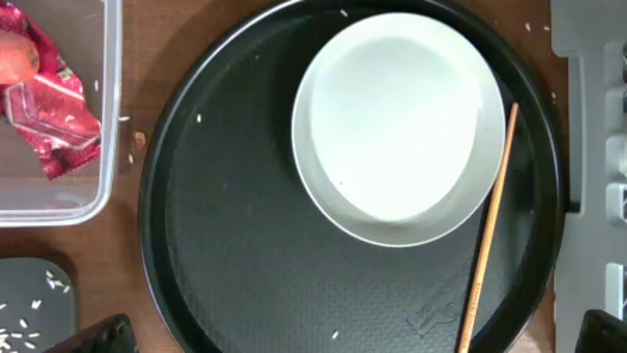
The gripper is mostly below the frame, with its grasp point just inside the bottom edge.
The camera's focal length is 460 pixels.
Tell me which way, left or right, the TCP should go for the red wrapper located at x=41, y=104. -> left
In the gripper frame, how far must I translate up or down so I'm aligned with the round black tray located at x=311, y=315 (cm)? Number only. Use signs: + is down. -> 19.3
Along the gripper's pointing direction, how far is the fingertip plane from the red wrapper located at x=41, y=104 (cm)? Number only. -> 21.1
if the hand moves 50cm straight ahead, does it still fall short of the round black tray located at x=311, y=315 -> no
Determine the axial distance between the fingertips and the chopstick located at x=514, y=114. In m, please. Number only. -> 0.326
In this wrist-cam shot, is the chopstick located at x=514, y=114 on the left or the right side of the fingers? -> right
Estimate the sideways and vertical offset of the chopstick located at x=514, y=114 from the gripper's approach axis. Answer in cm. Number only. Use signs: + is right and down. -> [14.0, 5.9]
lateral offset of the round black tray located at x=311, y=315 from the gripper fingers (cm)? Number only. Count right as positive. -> -4.0
